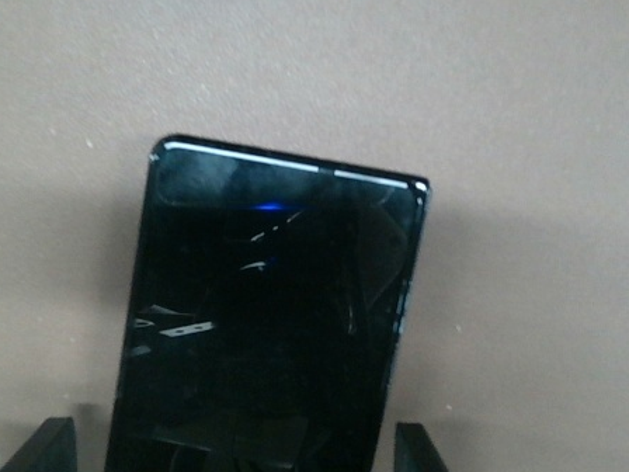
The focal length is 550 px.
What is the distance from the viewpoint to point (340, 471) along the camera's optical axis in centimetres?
14.7

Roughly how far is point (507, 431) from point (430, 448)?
0.037 metres

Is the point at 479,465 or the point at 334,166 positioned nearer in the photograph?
the point at 334,166

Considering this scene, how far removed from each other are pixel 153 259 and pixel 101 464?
0.213ft

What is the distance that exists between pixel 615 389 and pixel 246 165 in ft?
0.394

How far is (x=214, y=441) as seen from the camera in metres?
0.144

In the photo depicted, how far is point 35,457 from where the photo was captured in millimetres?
122

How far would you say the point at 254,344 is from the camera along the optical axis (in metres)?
0.141

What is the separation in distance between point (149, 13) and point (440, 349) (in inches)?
4.66

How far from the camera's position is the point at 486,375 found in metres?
0.155

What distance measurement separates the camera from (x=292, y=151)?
0.143m

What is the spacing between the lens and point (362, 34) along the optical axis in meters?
0.141

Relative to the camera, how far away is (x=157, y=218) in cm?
13.5

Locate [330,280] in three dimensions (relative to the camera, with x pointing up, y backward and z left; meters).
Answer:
(-0.011, -0.139, -0.004)

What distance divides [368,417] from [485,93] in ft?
0.297

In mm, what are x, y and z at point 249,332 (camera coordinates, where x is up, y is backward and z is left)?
(-25, -140, 17)

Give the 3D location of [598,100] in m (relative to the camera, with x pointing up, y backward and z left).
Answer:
(0.035, -0.146, -0.074)

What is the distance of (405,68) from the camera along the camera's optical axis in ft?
0.467

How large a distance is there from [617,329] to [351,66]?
0.102m
